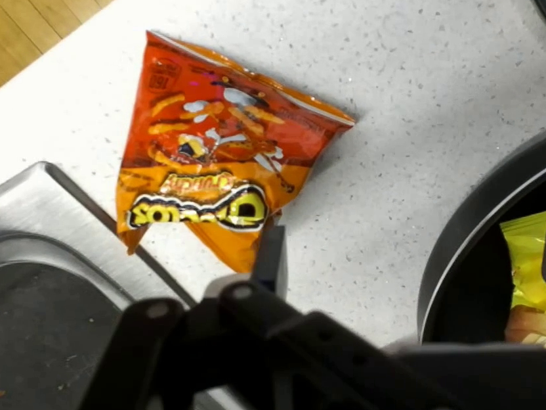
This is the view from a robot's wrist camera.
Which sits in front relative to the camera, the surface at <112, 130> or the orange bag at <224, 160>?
The orange bag at <224, 160>

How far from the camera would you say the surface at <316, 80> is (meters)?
Approximately 0.274 m

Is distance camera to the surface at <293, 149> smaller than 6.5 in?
Nope

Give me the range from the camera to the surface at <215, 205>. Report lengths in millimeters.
Approximately 235 mm

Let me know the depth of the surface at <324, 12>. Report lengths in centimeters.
Approximately 25.8 cm

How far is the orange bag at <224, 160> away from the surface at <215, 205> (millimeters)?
Approximately 22 mm

